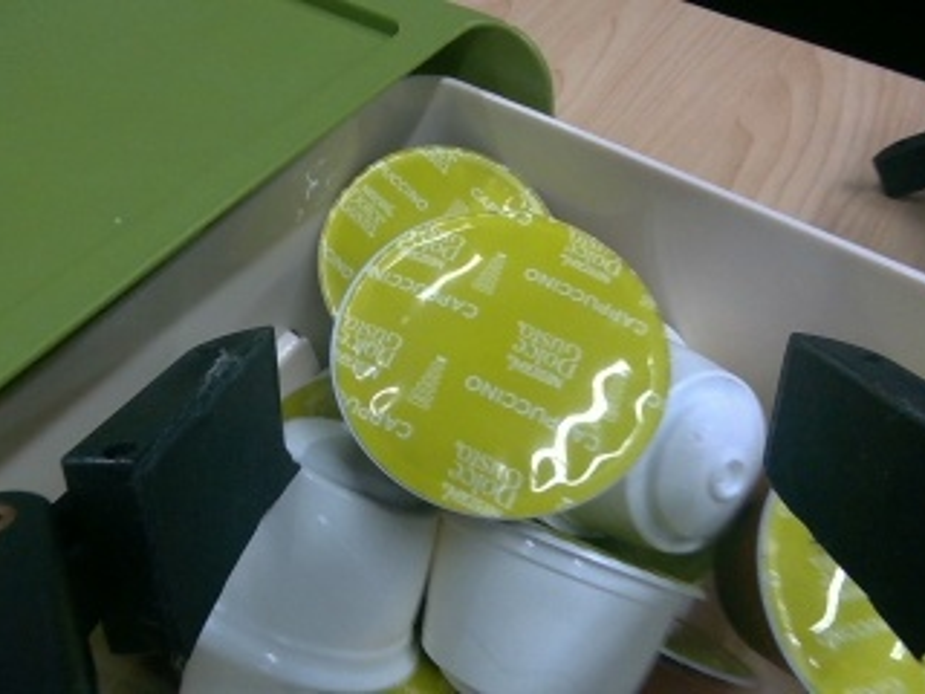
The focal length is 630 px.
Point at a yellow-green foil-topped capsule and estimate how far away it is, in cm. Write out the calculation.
Pixel: (501, 362)
Endpoints: (334, 355), (669, 376)
Apparent size = sqrt((669 - 334)^2 + (376 - 355)^2) = 336 px
True size: about 5.2 cm
Distance = focal length * true size / apparent size = 630 * 5.2 / 336 = 9.8 cm
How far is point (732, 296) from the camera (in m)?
0.132
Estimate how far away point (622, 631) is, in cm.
10.1
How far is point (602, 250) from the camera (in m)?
0.107
